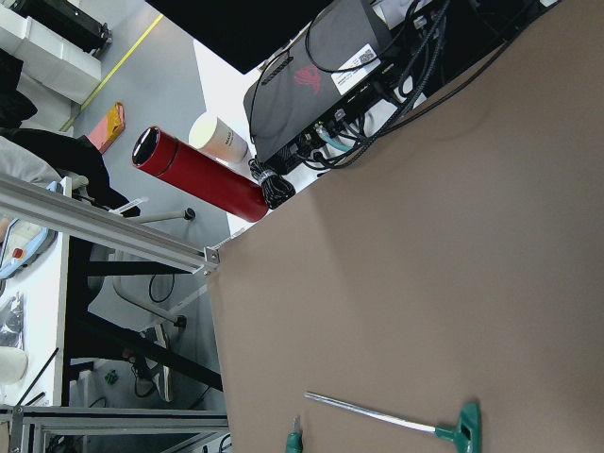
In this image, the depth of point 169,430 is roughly 1.203m.
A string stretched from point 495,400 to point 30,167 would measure 1.645m.
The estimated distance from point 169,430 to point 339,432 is 0.913m.
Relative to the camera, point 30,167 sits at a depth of 1.531m.
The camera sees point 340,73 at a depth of 0.665m.
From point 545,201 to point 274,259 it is 0.333m.
